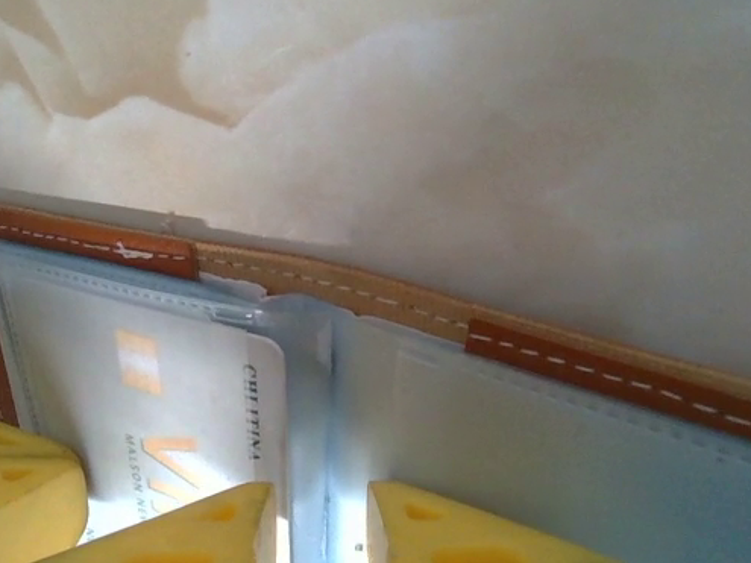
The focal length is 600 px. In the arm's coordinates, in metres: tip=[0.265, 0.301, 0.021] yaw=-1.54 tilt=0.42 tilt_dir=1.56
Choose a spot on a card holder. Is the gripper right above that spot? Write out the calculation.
Card holder: at (663, 466)
Spot straight below the gripper: (325, 505)
Gap right in the picture ≈ 0.043 m
Gap up in the picture ≈ 0.022 m
Picture right, in the arm's axes = (cos(yaw), sin(yaw)) = (cos(-1.54), sin(-1.54)) = (0.031, -1.000)
Picture up, in the arm's axes = (-sin(yaw), cos(yaw)) = (1.000, 0.031)
Move = gap right · picture right + gap up · picture up = 0.043 · (0.031, -1.000) + 0.022 · (1.000, 0.031) = (0.023, -0.042) m
New position = tip + move = (0.265, 0.301) + (0.023, -0.042) = (0.288, 0.259) m
Distance to move = √(0.023² + (-0.042)²) = 0.048 m
Lined up (within 0.02 m)? 0.048 ≥ 0.02, so no
